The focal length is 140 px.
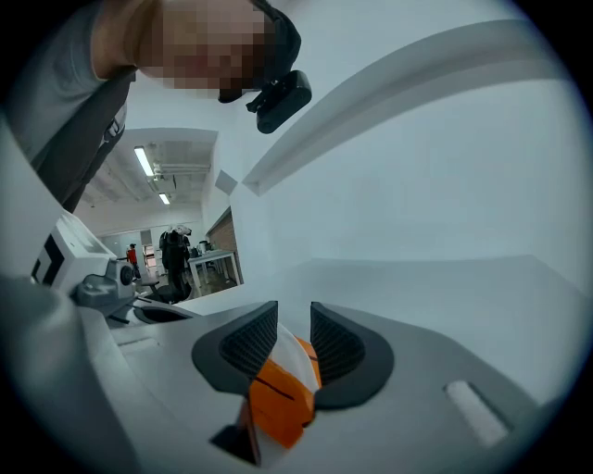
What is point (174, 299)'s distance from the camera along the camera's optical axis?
1300mm

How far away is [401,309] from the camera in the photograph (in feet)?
0.754

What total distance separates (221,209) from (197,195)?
13.147 ft

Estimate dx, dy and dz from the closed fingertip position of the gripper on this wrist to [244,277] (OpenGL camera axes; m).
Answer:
(-0.555, -0.445, -1.397)

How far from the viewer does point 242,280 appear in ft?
7.863

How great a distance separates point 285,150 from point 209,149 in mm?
3182

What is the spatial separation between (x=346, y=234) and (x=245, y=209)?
0.937 meters

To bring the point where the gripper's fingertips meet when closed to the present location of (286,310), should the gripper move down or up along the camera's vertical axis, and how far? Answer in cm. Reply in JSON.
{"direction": "down", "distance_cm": 14.9}

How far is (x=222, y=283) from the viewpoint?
289.0cm

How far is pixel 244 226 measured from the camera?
122.5cm

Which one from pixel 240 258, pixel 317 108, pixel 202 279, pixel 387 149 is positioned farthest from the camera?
pixel 202 279

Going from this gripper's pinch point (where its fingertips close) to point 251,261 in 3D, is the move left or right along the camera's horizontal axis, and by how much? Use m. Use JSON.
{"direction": "left", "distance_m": 0.376}

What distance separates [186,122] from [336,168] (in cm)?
155.5

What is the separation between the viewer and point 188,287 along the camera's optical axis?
153.9 cm

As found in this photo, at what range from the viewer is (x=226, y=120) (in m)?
1.214

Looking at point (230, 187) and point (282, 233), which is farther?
point (230, 187)

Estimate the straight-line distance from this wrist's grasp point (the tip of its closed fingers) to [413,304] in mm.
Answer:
315

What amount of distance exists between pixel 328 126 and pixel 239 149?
947mm

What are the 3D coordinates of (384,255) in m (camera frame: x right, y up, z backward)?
(0.383, -0.090, -0.526)

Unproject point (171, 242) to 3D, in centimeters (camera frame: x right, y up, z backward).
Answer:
(-146.3, -10.1, -136.6)

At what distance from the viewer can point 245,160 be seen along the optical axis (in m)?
1.115

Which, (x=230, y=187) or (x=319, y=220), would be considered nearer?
(x=319, y=220)

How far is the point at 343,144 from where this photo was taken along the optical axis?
585 millimetres

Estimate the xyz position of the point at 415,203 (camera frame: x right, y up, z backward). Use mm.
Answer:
(443, 111, -405)

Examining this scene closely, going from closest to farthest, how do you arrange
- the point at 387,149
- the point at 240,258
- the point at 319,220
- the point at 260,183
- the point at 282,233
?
the point at 387,149
the point at 319,220
the point at 282,233
the point at 260,183
the point at 240,258

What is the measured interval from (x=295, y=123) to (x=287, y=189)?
0.446 meters

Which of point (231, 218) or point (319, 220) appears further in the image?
point (231, 218)
